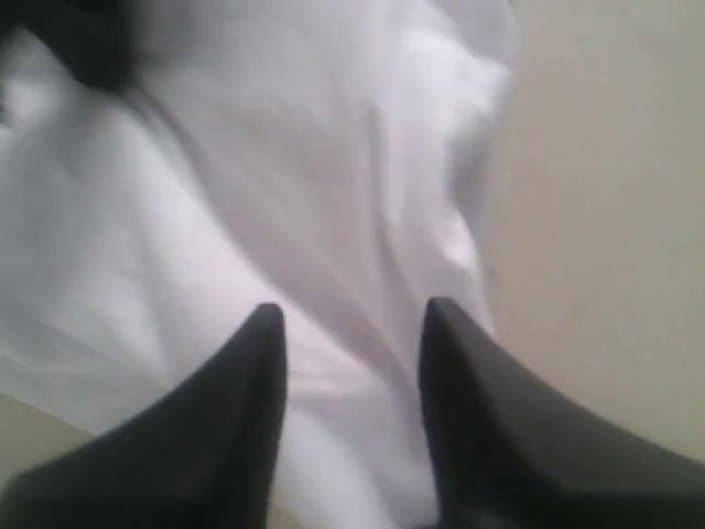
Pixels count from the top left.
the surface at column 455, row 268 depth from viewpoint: 223 millimetres
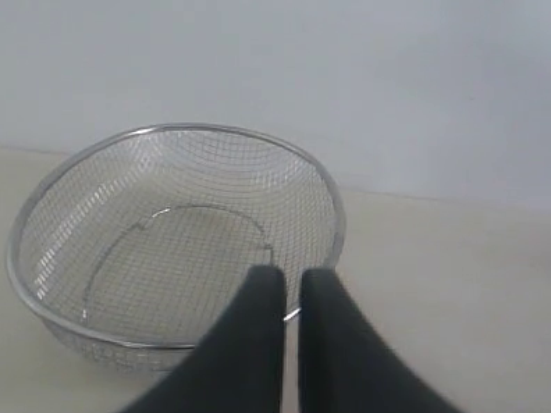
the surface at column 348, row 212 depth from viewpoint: 673 millimetres
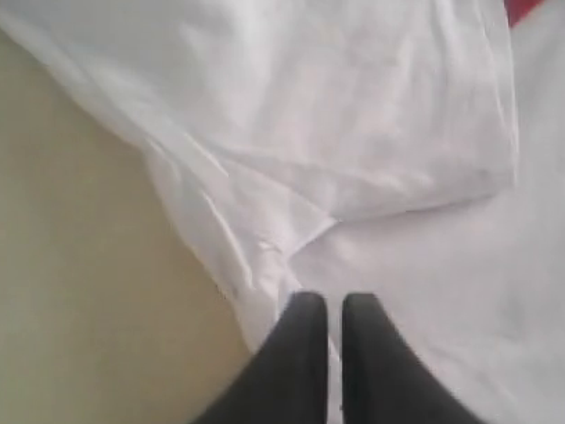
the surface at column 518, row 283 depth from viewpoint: 255 millimetres
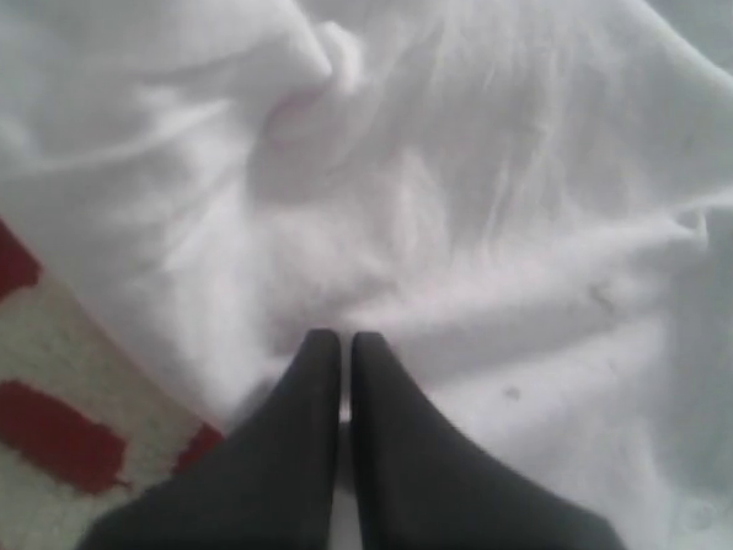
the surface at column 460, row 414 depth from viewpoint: 143 millimetres
